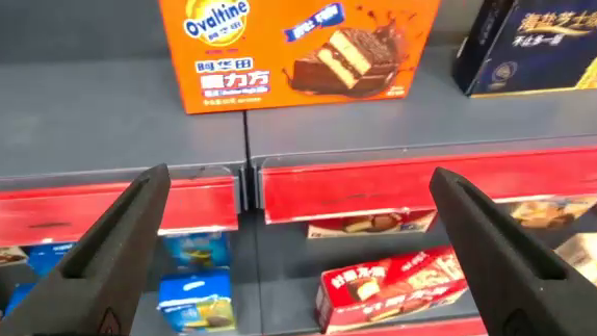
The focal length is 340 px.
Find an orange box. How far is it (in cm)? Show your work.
Location: (290, 52)
Endpoints: (172, 56), (420, 56)
Apparent size = 420 − 172 = 248 px
Physical size ≈ 17.8 cm
Depth = focal length × physical size ÷ apparent size = 340 × 17.8 ÷ 248 = 24.4 cm
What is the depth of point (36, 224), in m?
0.234
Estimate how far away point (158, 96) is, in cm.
28.4
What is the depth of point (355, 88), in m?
0.269
